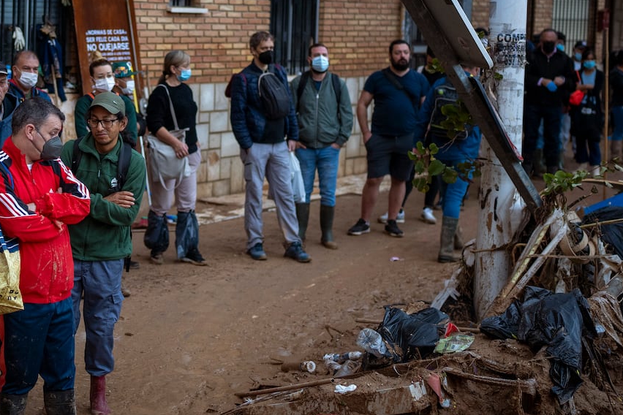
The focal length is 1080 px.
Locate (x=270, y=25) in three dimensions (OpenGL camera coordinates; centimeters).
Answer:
(-52, 231, -1365)

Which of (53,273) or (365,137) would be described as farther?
(365,137)

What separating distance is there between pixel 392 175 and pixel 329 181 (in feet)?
2.91

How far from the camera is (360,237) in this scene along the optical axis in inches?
433

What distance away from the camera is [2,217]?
195 inches

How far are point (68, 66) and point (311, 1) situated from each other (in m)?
4.12

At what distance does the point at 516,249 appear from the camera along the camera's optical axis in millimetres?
7129

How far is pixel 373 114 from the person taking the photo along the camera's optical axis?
10526mm

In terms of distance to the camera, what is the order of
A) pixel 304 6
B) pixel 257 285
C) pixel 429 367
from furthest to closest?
pixel 304 6, pixel 257 285, pixel 429 367

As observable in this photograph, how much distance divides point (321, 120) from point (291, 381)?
12.6 feet

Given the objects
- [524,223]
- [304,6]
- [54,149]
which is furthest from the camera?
[304,6]

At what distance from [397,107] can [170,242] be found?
256 cm

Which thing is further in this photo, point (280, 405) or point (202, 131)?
point (202, 131)

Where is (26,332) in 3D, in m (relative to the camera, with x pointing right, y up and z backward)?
(-1.38, -0.61, -5.11)

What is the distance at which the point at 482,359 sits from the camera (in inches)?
234

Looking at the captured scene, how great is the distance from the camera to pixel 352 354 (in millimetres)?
6951

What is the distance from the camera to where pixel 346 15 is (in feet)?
48.2

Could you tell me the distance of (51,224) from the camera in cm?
511

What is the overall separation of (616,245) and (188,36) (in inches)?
244

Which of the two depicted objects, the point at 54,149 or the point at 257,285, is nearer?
the point at 54,149

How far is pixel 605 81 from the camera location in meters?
15.2

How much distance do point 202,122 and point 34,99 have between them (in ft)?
24.9

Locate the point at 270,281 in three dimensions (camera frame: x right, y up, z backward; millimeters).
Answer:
(-346, -632, -9147)
